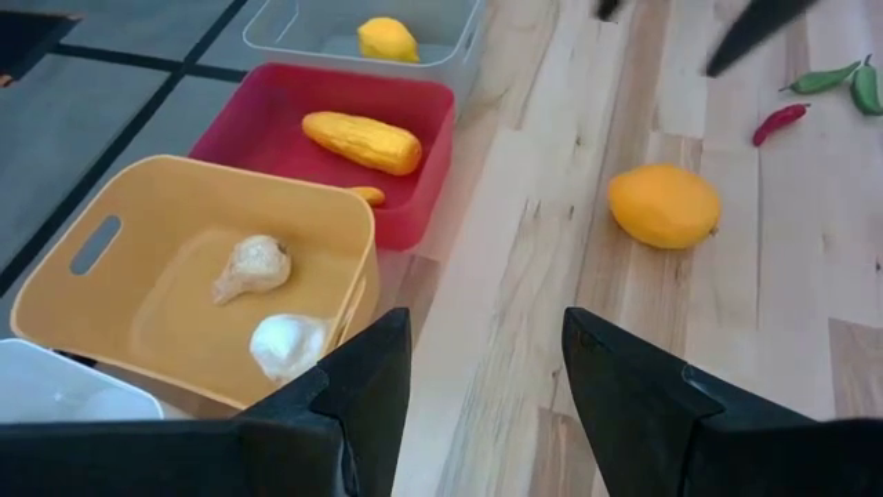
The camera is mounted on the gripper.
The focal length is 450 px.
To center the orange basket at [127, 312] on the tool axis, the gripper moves 0.250 m left and 0.100 m down.
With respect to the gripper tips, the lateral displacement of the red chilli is 0.279 m right.
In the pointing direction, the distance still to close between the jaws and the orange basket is 0.200 m.
